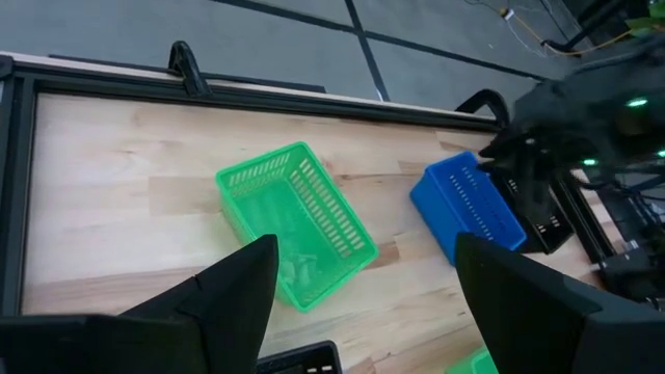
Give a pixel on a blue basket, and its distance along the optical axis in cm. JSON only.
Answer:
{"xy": [468, 203], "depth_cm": 52.7}

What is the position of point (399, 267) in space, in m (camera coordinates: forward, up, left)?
(0.435, -0.100, -0.082)

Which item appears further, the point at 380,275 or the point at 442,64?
the point at 442,64

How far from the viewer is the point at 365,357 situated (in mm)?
359

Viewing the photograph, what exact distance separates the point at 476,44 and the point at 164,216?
10.522 ft

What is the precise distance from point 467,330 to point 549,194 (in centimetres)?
20.4

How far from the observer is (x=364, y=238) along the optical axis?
36.0 cm

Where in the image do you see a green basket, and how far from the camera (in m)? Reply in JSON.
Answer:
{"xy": [296, 222], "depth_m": 0.392}

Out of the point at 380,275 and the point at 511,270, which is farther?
the point at 380,275

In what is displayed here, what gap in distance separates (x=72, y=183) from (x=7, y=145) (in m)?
0.052

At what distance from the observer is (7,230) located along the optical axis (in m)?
0.252

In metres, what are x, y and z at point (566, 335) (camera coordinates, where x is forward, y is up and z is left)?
(0.061, -0.027, -0.043)

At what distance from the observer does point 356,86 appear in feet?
6.094

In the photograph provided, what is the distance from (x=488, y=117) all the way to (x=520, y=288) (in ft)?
2.314

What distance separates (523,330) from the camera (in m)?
0.074

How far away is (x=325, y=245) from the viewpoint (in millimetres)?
395

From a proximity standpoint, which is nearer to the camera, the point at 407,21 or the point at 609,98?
the point at 609,98

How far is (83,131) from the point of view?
1.059ft

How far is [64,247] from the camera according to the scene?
0.277 metres
